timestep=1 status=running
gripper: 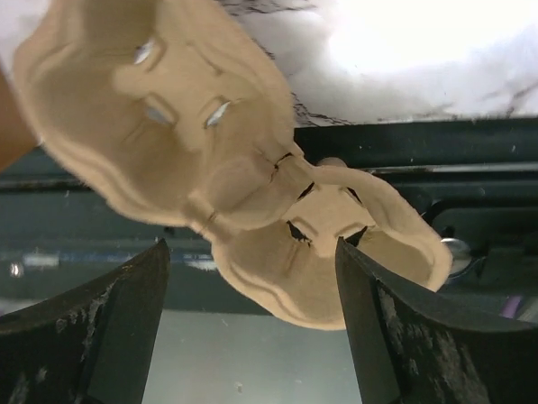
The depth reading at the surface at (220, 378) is 36.2 centimetres.
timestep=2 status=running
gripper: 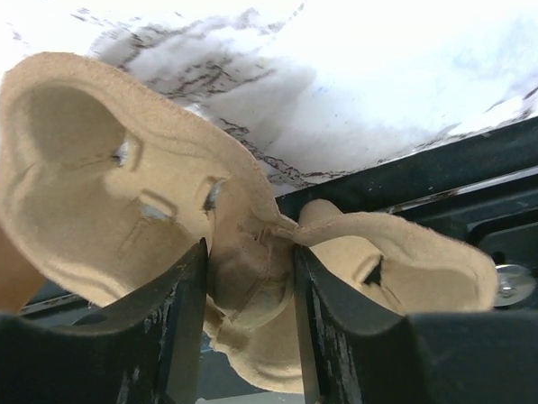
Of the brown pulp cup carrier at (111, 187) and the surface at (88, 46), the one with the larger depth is the brown pulp cup carrier at (111, 187).
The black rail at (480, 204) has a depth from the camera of 16.7 centimetres.
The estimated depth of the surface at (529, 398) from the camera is 2.9 centimetres.
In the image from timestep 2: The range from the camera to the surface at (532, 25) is 12.4 centimetres.
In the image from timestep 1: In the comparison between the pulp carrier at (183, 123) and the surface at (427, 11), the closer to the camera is the surface at (427, 11).
